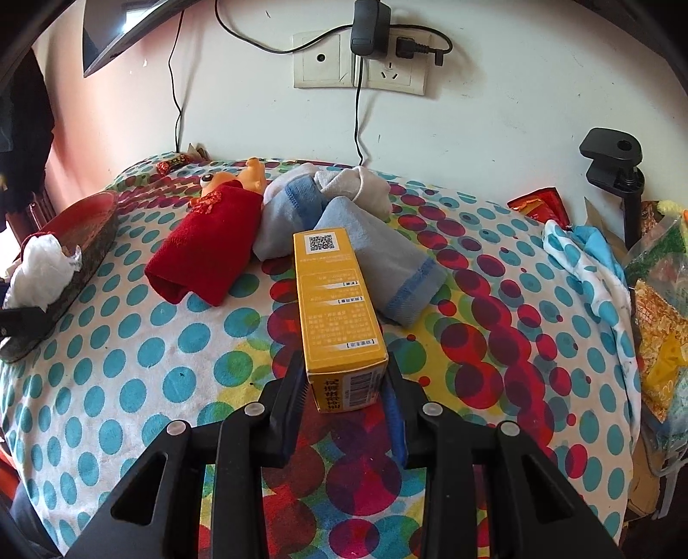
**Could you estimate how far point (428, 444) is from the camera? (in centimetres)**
6.7 cm

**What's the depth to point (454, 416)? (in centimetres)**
7.2 cm

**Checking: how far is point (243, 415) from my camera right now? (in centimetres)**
7.4 cm

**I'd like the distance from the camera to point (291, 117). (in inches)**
12.0 in

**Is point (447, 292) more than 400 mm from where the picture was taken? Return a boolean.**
false

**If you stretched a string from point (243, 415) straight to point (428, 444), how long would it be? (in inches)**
2.3 in

